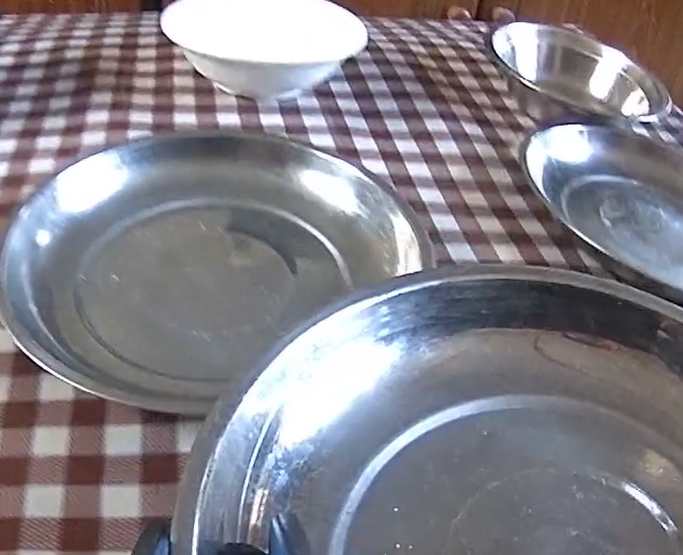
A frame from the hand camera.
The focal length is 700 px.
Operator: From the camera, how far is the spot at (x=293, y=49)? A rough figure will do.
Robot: That's 0.54 m.
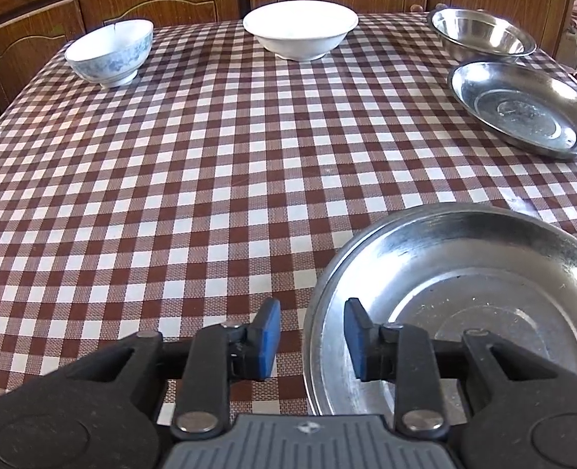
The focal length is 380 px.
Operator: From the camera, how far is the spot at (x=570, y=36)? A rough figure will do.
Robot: That's 0.68 m.
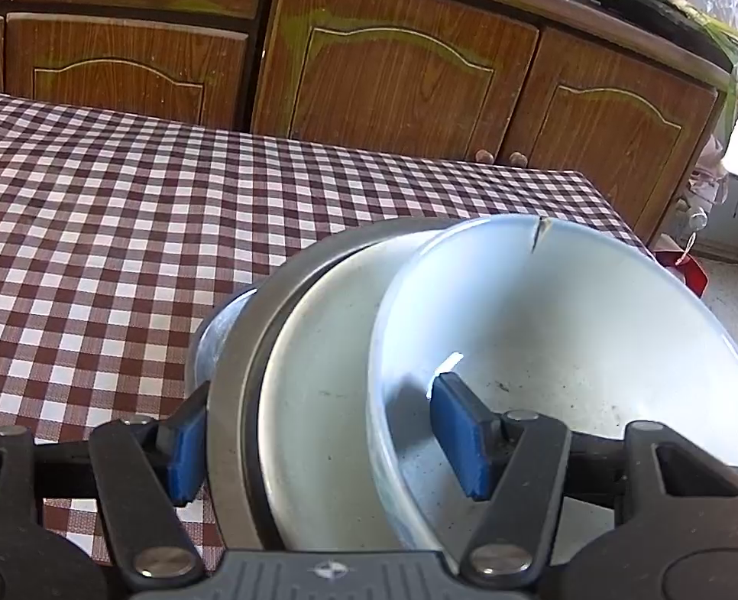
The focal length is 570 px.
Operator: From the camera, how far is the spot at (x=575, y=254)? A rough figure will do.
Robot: That's 0.16 m.
